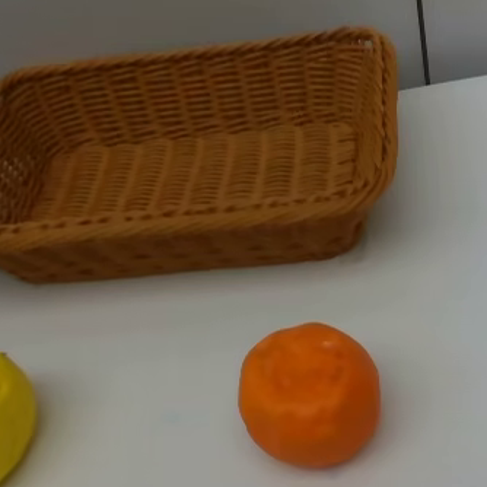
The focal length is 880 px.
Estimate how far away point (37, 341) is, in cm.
53.7
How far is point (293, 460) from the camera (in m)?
0.427
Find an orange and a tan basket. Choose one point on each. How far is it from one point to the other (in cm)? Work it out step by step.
Orange: at (309, 381), depth ≈ 41.9 cm
Tan basket: at (228, 155), depth ≈ 64.5 cm
Gap in the image plane ≈ 16.6 cm
Depth gap = 64.5 − 41.9 = 22.6 cm
Straight-line distance = √(gap in the image plane² + depth gap²) = √(16.6² + 22.6²) = 28.0 cm
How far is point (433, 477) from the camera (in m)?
0.432
